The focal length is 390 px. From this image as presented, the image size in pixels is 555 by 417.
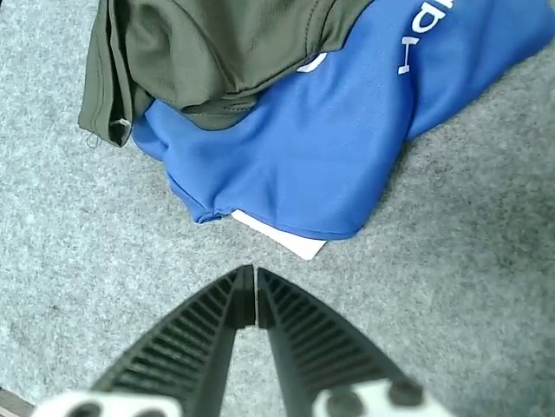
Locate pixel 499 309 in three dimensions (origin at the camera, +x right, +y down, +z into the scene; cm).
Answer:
(12.7, 5.7, 22.3)

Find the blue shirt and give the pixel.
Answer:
(329, 148)

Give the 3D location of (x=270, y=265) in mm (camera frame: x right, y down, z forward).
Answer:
(-3, 38, 265)

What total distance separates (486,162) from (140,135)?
22.5 centimetres

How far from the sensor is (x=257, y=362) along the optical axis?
0.259m

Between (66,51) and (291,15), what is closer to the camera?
(291,15)

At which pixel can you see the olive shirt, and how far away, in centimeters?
(218,44), 19.0 centimeters

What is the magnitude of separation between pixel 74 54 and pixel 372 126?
27.4 cm

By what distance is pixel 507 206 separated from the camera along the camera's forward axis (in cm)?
22.8

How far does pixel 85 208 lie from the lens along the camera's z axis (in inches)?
12.40

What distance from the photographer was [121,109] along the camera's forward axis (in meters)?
0.241

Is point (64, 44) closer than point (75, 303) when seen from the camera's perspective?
No

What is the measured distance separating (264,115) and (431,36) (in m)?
0.095

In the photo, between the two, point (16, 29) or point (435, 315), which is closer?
point (435, 315)

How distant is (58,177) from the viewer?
32.7 cm

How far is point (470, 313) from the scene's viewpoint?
0.226 meters

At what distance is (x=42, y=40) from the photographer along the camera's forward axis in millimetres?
351

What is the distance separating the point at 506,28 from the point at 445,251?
4.86 inches

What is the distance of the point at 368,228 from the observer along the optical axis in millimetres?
248
